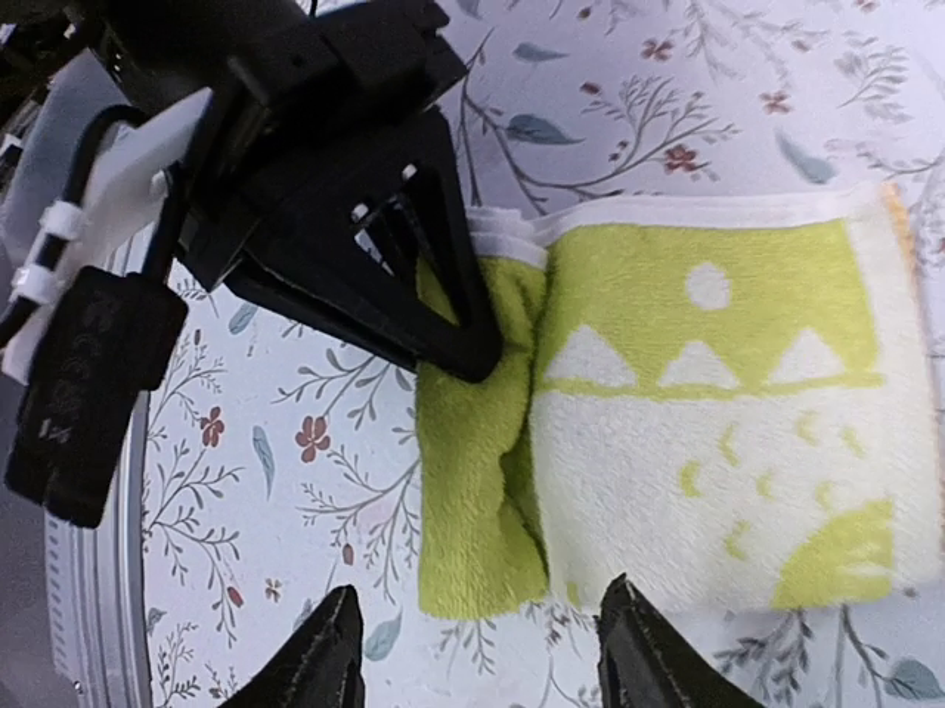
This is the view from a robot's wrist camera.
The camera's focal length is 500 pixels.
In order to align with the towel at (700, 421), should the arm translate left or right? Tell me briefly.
From what I can see, right.
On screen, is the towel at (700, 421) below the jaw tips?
No.
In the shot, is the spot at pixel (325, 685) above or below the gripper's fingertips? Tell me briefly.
In the shot, the spot at pixel (325, 685) is below the gripper's fingertips.
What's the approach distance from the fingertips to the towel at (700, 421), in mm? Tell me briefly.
Looks like 46mm.
